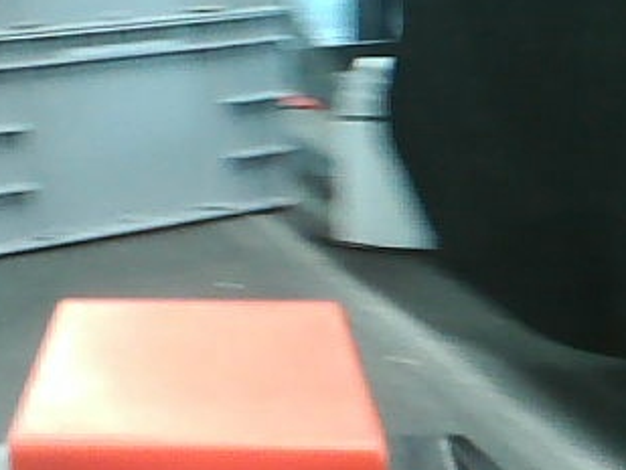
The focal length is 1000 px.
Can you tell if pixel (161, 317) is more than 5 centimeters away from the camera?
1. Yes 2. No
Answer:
1
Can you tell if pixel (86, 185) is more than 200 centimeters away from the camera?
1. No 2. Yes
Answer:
1
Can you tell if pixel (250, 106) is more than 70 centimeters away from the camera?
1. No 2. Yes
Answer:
2
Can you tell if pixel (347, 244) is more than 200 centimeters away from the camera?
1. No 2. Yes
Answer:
1
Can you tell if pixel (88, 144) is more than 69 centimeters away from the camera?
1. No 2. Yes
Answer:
2
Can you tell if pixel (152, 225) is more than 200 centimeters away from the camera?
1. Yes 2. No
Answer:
2
